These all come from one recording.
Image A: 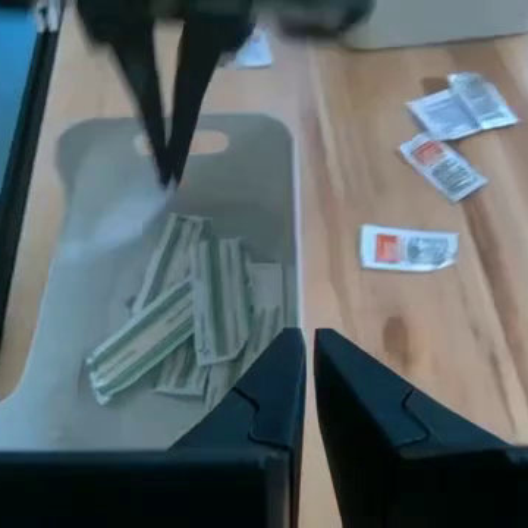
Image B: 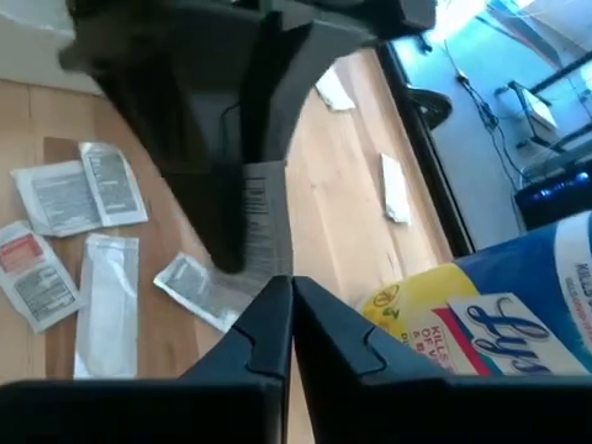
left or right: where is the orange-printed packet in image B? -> left
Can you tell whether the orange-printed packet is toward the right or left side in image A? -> right
